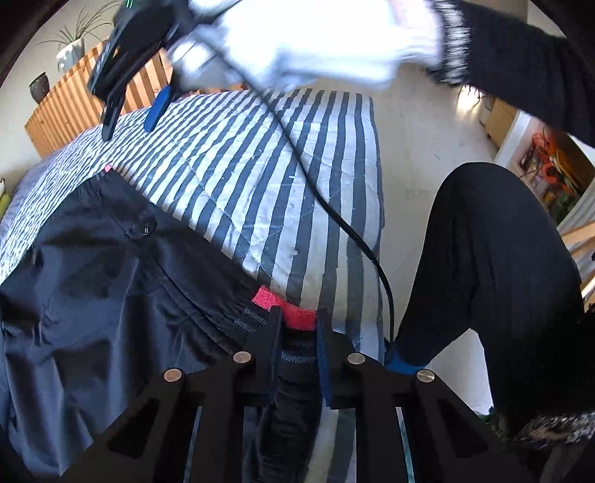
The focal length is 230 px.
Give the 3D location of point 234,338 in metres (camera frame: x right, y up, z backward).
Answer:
(-0.037, -0.050, -0.125)

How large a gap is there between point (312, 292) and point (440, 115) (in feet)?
6.77

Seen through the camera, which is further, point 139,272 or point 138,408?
point 139,272

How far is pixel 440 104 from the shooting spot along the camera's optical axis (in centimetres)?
152.9

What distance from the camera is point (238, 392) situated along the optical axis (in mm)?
62

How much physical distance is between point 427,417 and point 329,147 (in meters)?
0.25

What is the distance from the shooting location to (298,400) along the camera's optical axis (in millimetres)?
109

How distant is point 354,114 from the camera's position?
284 mm

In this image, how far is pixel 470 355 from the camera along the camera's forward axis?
587 mm

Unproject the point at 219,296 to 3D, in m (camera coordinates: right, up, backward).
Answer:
(-0.049, -0.028, -0.138)

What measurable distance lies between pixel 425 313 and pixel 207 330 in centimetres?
28.8

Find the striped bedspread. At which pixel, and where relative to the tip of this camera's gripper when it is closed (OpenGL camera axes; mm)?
[267,177], offset (-28, 107, -82)

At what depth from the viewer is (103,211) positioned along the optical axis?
193 millimetres

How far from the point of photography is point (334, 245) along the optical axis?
17.0cm

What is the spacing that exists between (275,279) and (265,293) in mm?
21

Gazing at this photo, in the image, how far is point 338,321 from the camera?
0.14 m

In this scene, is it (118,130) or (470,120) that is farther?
(470,120)

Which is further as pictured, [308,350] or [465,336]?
[465,336]
